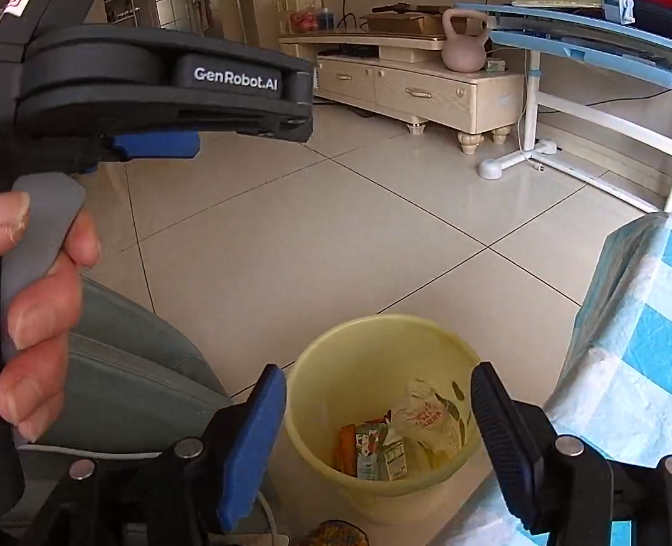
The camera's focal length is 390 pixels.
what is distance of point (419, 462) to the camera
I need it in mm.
461
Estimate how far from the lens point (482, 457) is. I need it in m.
0.530
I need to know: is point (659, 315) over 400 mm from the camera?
no
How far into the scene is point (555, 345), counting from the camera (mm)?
660
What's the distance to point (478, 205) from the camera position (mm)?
1072
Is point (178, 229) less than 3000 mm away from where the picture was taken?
yes
